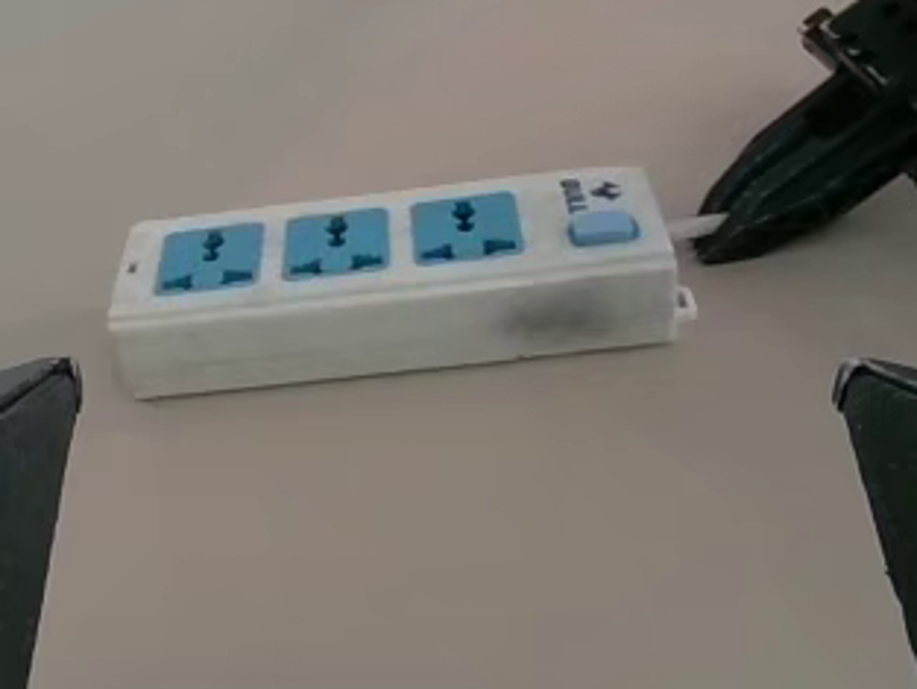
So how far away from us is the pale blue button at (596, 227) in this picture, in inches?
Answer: 13.8 in
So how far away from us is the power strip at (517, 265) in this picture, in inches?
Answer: 13.7 in
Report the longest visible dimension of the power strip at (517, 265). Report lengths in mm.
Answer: 172 mm
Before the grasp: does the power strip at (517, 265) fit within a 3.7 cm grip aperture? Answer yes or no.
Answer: No
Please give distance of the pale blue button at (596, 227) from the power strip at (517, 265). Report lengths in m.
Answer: 0.028 m
